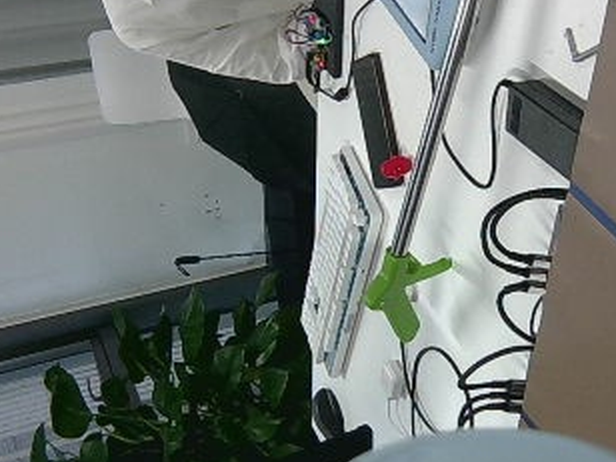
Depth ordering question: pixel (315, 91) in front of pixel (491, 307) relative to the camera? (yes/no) no
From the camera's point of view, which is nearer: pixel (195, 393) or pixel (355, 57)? pixel (355, 57)
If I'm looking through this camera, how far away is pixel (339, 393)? ~1.56 meters
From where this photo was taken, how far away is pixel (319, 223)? ~1.40 meters
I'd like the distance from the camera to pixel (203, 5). ~1.53 meters
